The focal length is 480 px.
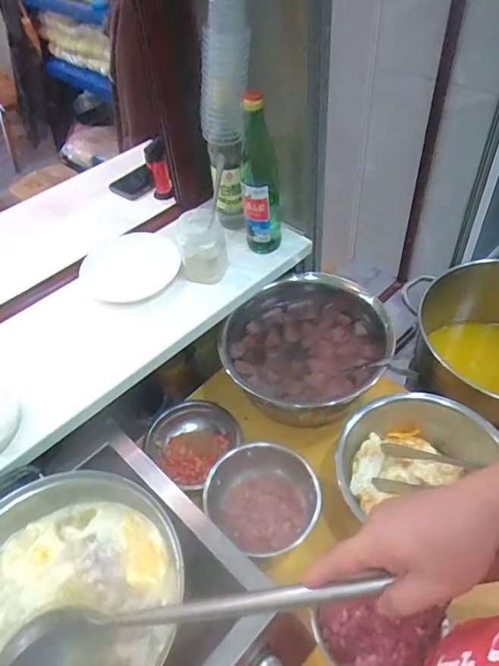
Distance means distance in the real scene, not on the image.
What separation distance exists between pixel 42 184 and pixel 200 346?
5.624 feet

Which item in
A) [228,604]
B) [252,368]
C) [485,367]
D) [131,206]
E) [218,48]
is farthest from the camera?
[485,367]

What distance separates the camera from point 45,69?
2.217 m

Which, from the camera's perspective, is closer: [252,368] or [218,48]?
[218,48]

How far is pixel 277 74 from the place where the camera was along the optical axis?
0.740m

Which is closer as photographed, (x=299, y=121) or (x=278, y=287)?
(x=299, y=121)

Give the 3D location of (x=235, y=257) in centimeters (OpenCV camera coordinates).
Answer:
(-2.4, -13.2, 84.2)

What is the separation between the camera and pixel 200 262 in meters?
0.770

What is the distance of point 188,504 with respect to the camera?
0.635 m

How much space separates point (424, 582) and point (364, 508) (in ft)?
1.307

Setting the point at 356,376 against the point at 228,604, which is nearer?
the point at 228,604

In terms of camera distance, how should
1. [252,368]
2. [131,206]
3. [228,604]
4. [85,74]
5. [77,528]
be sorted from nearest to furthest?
[228,604] < [77,528] < [252,368] < [131,206] < [85,74]

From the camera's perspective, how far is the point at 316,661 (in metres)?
0.621

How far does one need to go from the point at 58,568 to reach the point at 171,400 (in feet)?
1.537

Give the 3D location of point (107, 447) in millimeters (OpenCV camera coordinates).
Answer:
(-208, 167, 704)

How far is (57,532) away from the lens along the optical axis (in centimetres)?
58.8

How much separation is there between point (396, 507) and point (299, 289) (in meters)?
0.551

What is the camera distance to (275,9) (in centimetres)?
65.5

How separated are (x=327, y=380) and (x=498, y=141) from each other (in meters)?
1.494

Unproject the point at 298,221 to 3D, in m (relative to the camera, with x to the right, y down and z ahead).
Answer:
(0.090, -0.205, 0.888)

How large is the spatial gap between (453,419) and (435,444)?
5.2cm

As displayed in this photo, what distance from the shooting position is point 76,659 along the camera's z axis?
0.502 metres

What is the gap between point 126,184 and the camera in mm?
996
